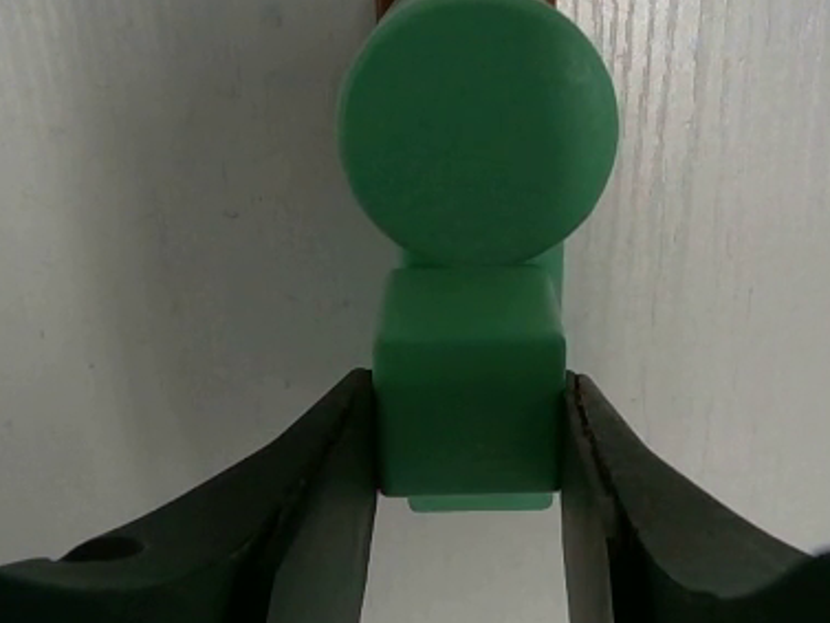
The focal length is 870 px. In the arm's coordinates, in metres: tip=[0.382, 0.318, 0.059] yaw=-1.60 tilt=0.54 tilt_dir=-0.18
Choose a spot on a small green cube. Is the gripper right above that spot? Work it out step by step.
Small green cube: at (472, 348)
Spot straight below the gripper: (472, 390)
Error right in the image ≈ 0.000 m
Error up in the image ≈ 0.015 m
Image right, in the arm's axes = (cos(yaw), sin(yaw)) = (cos(-1.60), sin(-1.60)) = (-0.029, -1.000)
Image up, in the arm's axes = (-sin(yaw), cos(yaw)) = (1.000, -0.029)
Move = error right * image right + error up * image up = 0.000 * (-0.029, -1.000) + 0.015 * (1.000, -0.029) = (0.015, 0.000) m
Goal = tip + move = (0.382, 0.318) + (0.015, 0.000) = (0.397, 0.318) m
Length of the move = sqrt(0.015^2 + 0.000^2) = 0.015 m
Lined up (within 0.02 m)? 0.015 < 0.02, so yes
